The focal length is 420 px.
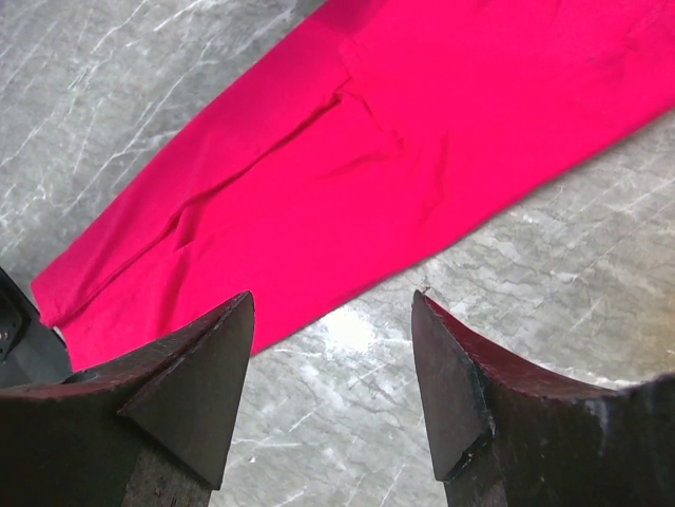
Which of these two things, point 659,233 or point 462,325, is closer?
point 462,325

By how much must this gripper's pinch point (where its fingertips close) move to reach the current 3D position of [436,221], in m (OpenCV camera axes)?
(0.076, -0.042, 0.176)

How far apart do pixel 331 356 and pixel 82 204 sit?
36.3 centimetres

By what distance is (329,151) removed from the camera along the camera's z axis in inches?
14.37

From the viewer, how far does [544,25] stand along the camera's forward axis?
0.994 ft

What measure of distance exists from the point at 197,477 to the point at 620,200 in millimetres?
304

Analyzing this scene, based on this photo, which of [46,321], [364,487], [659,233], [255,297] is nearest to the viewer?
[659,233]

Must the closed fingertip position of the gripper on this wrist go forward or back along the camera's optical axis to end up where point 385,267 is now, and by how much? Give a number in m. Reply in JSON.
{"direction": "forward", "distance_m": 0.189}

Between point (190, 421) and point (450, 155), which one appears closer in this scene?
point (190, 421)

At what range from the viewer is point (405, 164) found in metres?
0.336

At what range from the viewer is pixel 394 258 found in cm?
33.6

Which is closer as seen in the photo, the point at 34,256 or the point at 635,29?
the point at 635,29

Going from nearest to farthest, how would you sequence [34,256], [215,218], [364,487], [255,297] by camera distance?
1. [364,487]
2. [255,297]
3. [215,218]
4. [34,256]

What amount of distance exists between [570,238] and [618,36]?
5.61 inches

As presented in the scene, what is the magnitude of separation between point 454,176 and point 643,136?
128 mm

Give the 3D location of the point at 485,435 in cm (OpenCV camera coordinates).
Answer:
(2.4, 3.1, 7.0)

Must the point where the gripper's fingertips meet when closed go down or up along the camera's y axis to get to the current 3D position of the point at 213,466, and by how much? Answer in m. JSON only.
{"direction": "down", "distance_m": 0.036}

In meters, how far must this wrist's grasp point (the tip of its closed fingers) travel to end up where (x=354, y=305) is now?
0.203

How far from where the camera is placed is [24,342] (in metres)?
0.509

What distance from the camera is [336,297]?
13.93 inches

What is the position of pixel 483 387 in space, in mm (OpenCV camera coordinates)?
(24, 24, 73)

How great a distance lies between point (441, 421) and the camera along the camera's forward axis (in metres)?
0.101

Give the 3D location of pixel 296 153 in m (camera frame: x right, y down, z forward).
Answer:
(-0.044, -0.088, 0.378)

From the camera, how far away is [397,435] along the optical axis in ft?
1.076

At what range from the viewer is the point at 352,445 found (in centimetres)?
34.1

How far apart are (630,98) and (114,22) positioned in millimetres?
548

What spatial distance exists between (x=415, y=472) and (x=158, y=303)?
292mm
